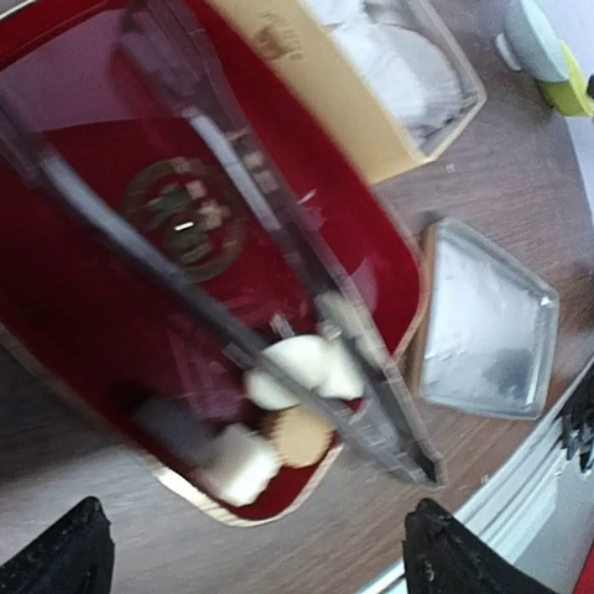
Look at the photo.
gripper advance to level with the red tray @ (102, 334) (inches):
2.9
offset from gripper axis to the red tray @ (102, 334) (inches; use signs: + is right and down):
[-2.4, -0.6]
